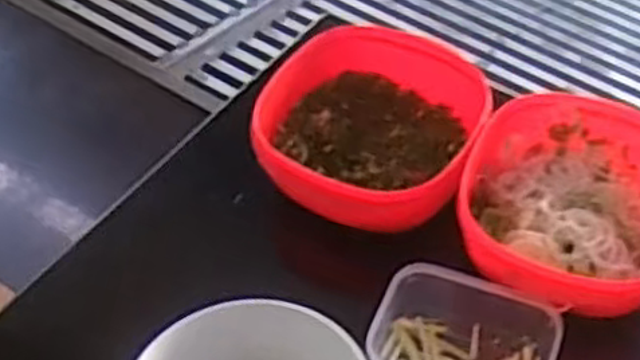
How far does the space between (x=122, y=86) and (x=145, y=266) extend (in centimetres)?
121.6

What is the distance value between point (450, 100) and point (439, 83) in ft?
0.069

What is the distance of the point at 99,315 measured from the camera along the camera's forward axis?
0.837 meters

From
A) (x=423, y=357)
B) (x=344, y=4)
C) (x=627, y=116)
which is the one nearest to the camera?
(x=423, y=357)

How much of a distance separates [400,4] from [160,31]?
61.1 centimetres

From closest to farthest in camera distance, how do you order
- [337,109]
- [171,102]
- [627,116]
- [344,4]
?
[627,116], [337,109], [171,102], [344,4]

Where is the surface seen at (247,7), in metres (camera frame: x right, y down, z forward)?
(-0.177, -0.426, 2.296)

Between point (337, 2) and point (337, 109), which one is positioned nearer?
point (337, 109)

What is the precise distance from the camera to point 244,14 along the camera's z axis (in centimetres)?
226.8

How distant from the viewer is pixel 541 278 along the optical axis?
75.5cm

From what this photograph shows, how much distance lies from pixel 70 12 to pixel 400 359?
1.691 meters

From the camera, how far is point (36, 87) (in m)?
2.200

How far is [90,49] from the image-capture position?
7.038 ft

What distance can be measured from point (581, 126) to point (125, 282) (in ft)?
1.558

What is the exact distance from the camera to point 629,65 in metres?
2.196

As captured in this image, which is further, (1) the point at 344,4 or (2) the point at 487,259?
(1) the point at 344,4

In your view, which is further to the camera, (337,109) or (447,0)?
(447,0)

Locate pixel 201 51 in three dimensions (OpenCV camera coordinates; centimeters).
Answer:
(-27.0, -29.4, 214.3)

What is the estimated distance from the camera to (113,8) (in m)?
2.248

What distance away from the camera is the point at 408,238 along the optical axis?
0.895 meters

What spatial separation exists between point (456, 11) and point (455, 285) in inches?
65.38

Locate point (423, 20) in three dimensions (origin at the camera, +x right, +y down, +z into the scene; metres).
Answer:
(0.263, -0.404, 2.314)

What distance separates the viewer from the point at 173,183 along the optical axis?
0.971m
